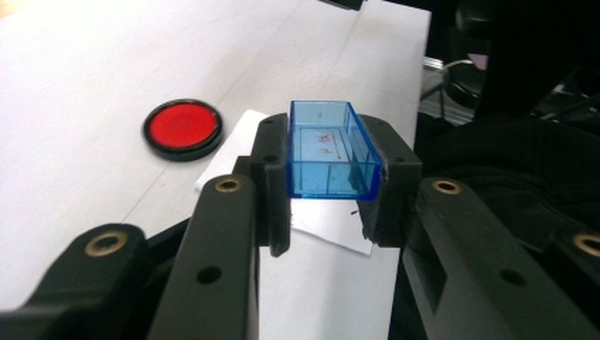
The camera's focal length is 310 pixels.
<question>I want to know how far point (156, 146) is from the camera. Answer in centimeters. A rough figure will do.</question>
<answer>25 cm</answer>
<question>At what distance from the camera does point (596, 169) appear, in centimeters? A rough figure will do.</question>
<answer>27 cm</answer>
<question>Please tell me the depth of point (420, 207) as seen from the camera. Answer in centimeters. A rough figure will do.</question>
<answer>8 cm</answer>
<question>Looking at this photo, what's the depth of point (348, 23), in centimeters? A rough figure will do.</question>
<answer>45 cm</answer>
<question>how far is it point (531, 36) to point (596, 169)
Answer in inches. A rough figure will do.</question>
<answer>7 in</answer>
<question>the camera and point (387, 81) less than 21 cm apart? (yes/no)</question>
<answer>No</answer>
